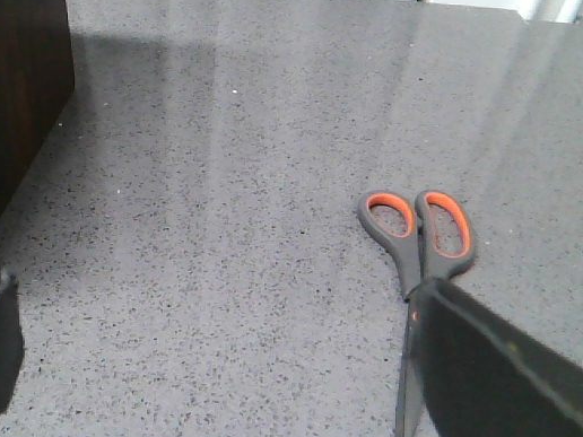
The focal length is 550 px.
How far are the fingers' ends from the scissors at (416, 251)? 26.9 centimeters.
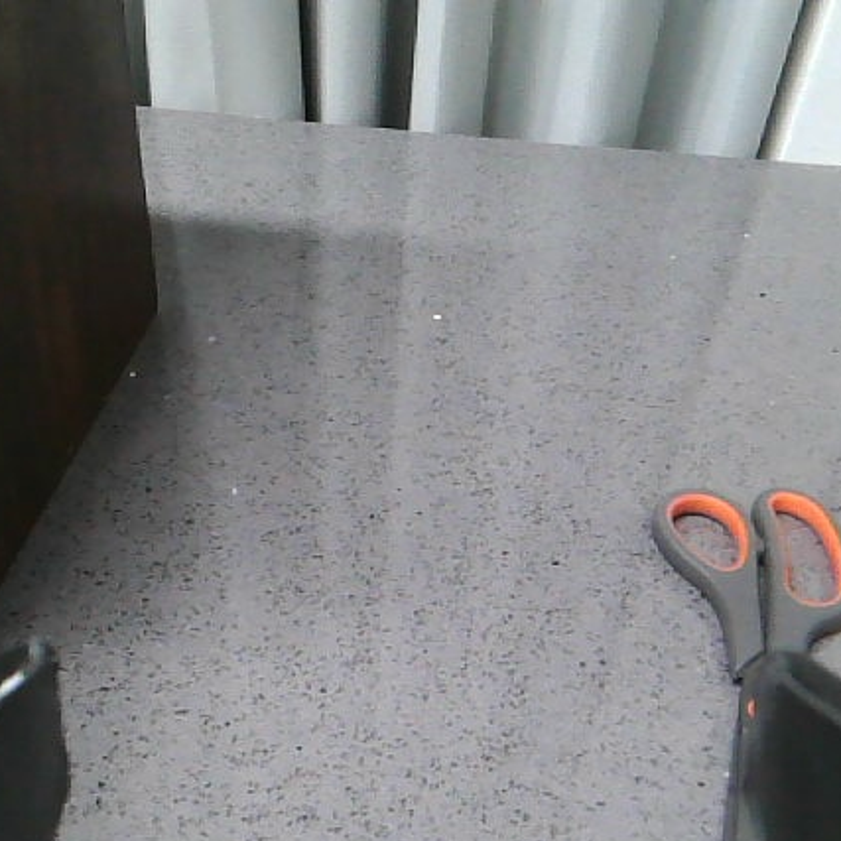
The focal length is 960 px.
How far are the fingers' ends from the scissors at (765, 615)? 27.1 centimeters.
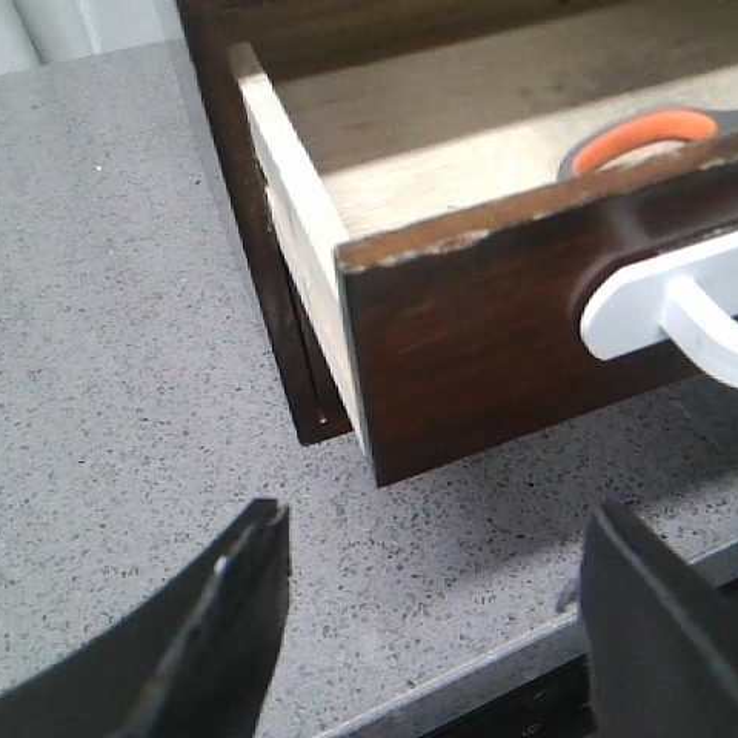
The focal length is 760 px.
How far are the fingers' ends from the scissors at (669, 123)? 24.7 centimeters.
